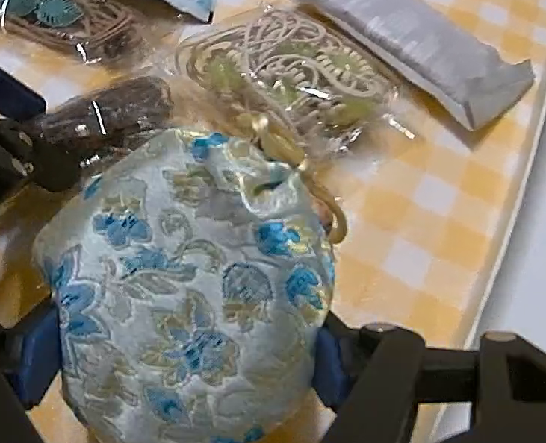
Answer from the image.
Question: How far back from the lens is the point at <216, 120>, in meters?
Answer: 0.261

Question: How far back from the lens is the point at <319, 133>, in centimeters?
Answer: 24.4

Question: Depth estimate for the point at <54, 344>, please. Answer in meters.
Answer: 0.109

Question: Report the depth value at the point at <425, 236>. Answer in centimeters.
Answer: 24.6

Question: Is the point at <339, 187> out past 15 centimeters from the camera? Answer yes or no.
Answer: Yes.

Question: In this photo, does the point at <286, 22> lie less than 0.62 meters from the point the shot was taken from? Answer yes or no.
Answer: Yes.

